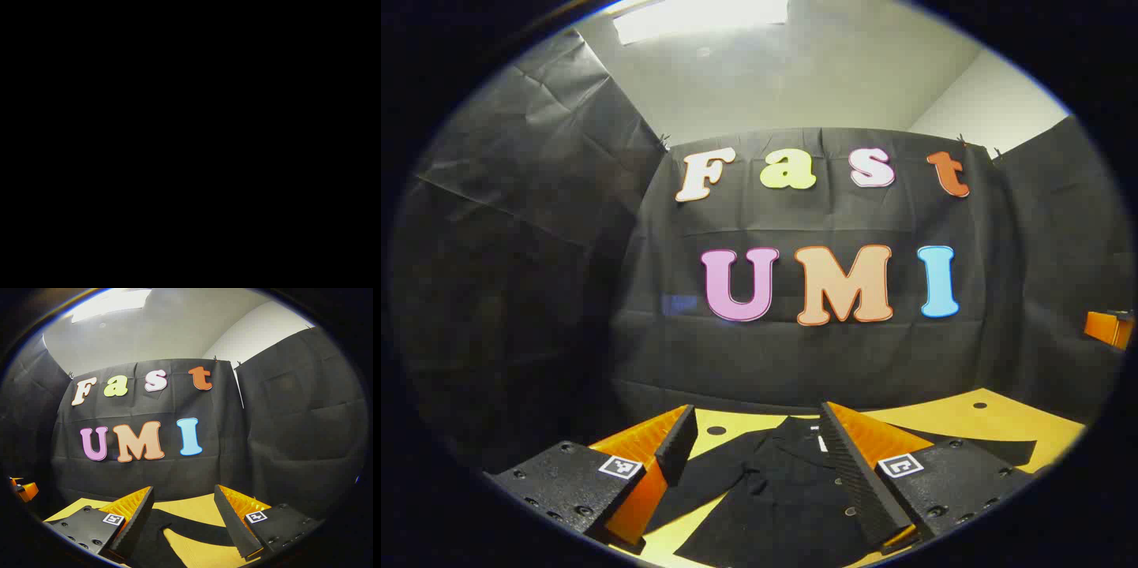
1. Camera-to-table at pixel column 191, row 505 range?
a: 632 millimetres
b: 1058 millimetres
a
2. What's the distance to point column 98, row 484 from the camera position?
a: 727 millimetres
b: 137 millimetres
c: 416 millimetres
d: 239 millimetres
a
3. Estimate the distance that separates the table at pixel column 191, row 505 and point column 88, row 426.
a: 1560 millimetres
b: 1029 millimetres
b
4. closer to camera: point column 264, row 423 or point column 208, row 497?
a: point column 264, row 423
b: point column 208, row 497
b
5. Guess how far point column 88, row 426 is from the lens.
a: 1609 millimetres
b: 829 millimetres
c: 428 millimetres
b
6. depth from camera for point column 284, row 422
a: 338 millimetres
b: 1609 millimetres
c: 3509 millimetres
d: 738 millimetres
d
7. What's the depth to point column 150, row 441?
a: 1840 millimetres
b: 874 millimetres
b
